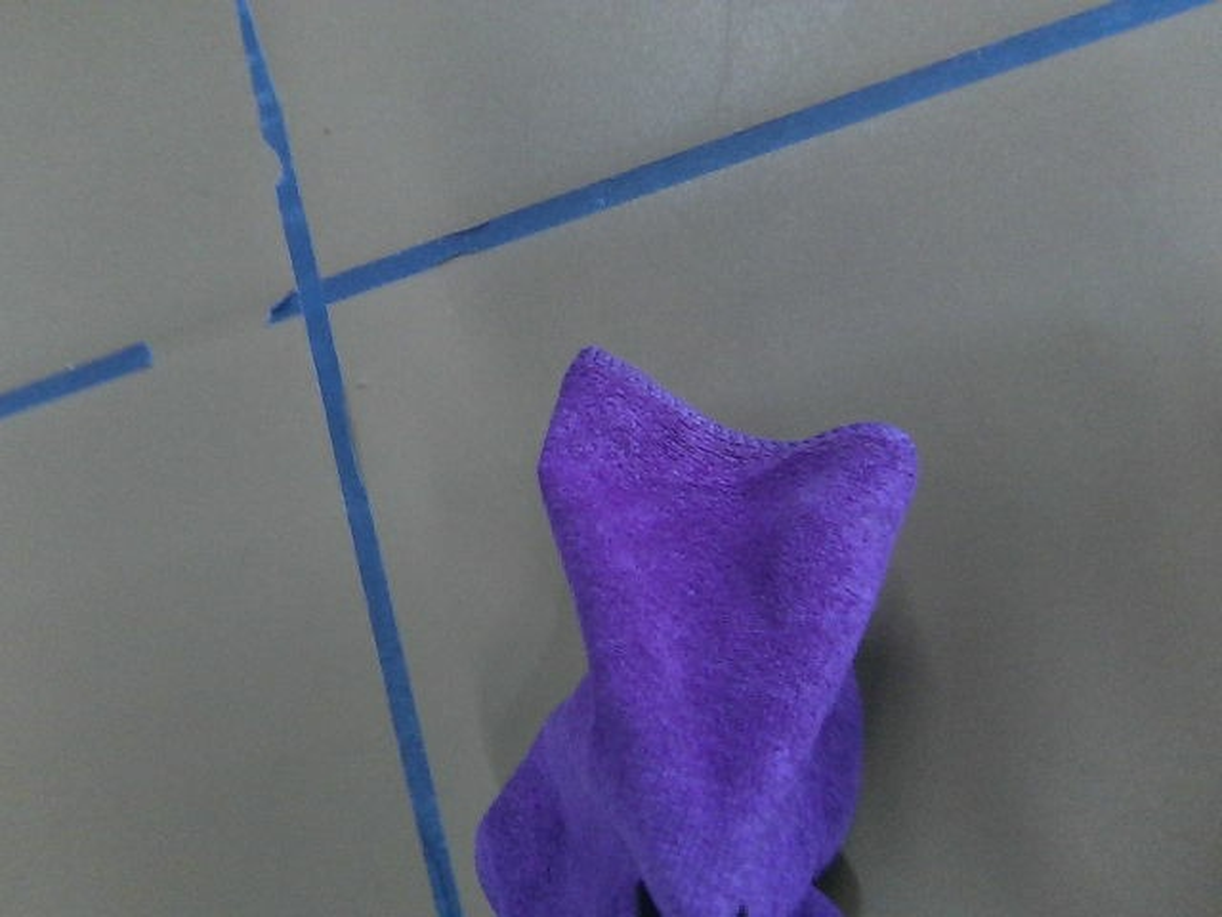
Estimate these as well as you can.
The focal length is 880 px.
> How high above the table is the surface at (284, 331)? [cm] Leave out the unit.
0.0
